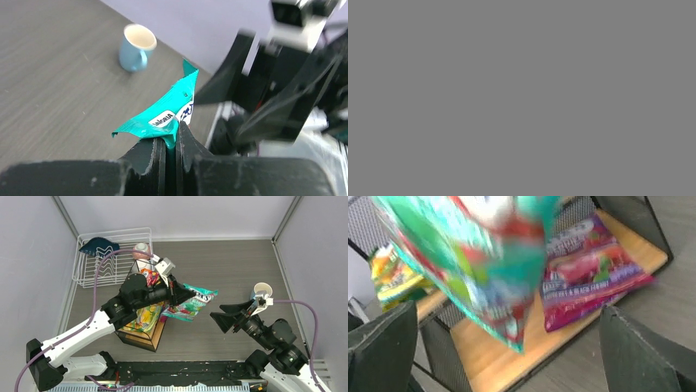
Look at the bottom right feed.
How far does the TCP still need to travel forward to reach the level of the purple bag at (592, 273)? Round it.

Estimated 20 cm.

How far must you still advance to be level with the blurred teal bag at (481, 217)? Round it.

Roughly 4 cm.

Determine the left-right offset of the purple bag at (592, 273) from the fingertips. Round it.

9 cm right, roughly.

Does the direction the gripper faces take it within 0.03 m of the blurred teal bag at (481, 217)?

Yes

